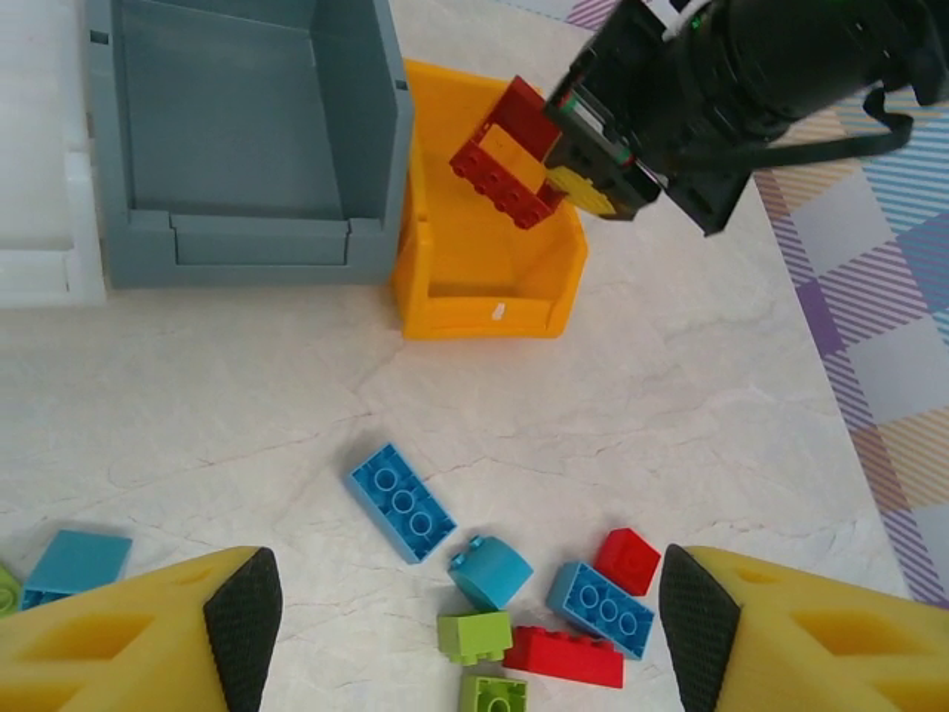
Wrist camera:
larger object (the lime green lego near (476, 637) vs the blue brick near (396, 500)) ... the blue brick
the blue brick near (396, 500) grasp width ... 3 cm
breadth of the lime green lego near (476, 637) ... 3 cm
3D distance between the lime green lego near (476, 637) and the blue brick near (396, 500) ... 9 cm
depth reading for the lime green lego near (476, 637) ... 31 cm
